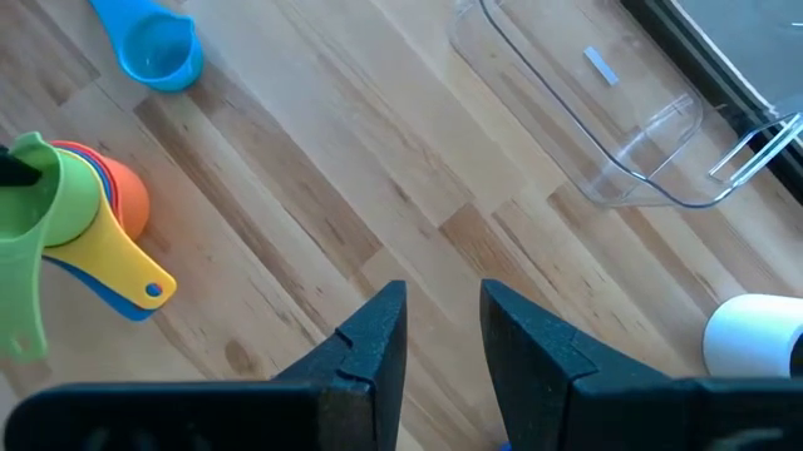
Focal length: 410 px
How far left/right must the TCP travel to sit in line with the teal cup at (158, 50)? [inches]
left: 8.9 inches

How far past the fingertips, in the pointing direction, is the teal cup at (158, 50)? [inches]
~11.0 inches

